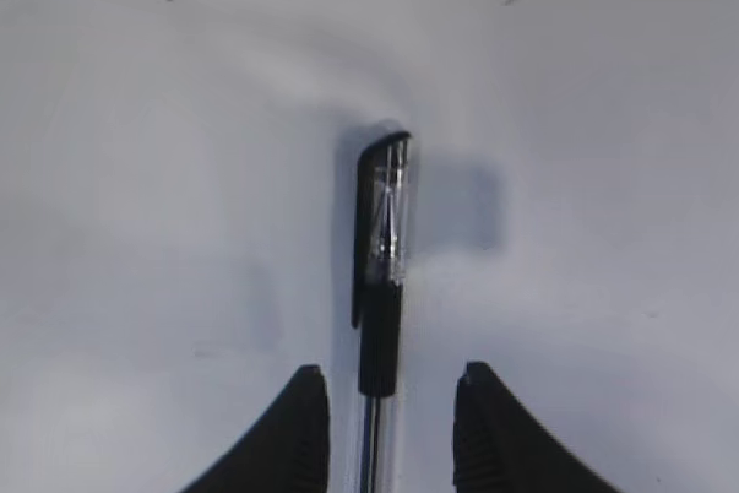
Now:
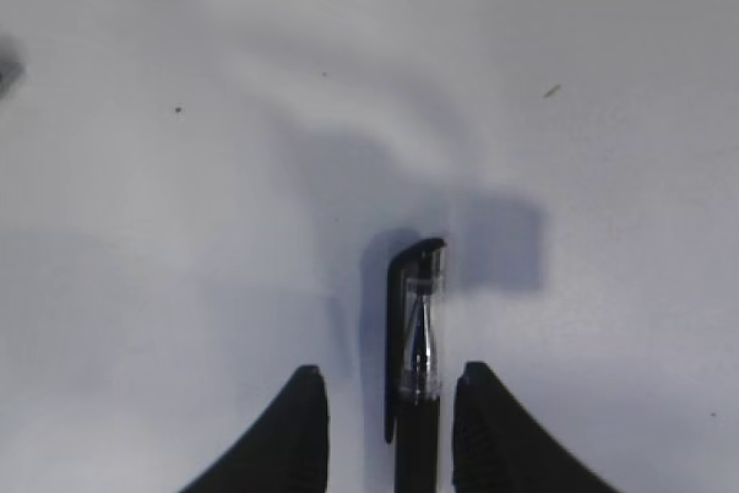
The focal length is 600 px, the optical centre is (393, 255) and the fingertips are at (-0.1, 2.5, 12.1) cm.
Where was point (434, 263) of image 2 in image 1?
[401, 154]
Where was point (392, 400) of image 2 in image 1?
[359, 287]
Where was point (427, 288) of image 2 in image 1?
[393, 176]
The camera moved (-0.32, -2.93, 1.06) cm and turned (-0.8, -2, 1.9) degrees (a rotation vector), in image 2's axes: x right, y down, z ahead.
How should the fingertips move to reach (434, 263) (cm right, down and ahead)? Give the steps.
Match in image 1: (401, 154)
Lens distortion: small
With the camera's turn undone = (401, 154) rotated by (0.8, 2, -1.9) degrees = (419, 145)
Shift in y = 145 − 263 = -118 px
Pixels from centre = 145 − 255 = -110 px
Depth = (focal length × move down − pixels from centre × move ahead) / shift = (600 × (-2.93) − (-110) × 1.06) / (-118) = (-1758 − (-116.6)) / (-118) = -1641.4 / (-118) = 13.9 cm
Right of the camera = (x − centre x) × depth / focal length = (434 − 393) × 13.9 / 600 = 0.9 cm
Down from the camera = (y − centre y) × depth / focal length = (263 − 255) × 13.9 / 600 = 0.2 cm
Offset = (right, down, depth) − fingertips = (0.9, 0.2, 13.9) − (-0.1, 2.5, 12.1) = (1.0, -2.3, 1.8) cm
Between the fingers? no
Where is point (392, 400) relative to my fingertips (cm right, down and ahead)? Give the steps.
Match in image 1: (359, 287)
Lens distortion: small
With the camera's turn undone = (359, 287) rotated by (0.8, 2, -1.9) degrees = (381, 279)
Shift in y = 279 − 400 = -121 px
Pixels from centre = 279 − 255 = 24 px
Depth = (focal length × move down − pixels from centre × move ahead) / shift = (600 × (-2.93) − 24 × 1.06) / (-121) = (-1758 − 25.44) / (-121) = -1783.44 / (-121) = 14.7 cm
Right of the camera = (x − centre x) × depth / focal length = (392 − 393) × 14.7 / 600 = 0.0 cm
Down from the camera = (y − centre y) × depth / focal length = (400 − 255) × 14.7 / 600 = 3.6 cm
Offset = (right, down, depth) − fingertips = (0.0, 3.6, 14.7) − (-0.1, 2.5, 12.1) = (0.1, 1.1, 2.6) cm
Between the fingers? no
